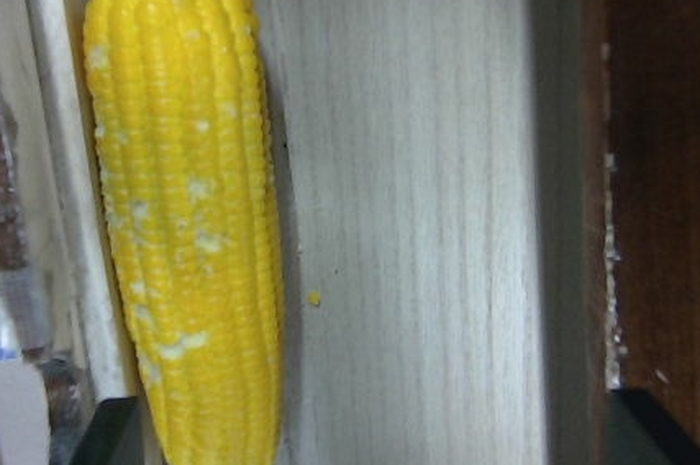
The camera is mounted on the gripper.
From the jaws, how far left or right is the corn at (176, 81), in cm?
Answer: 4.9 centimetres left
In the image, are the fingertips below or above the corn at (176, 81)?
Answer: below
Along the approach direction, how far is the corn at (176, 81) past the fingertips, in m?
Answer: about 0.053 metres
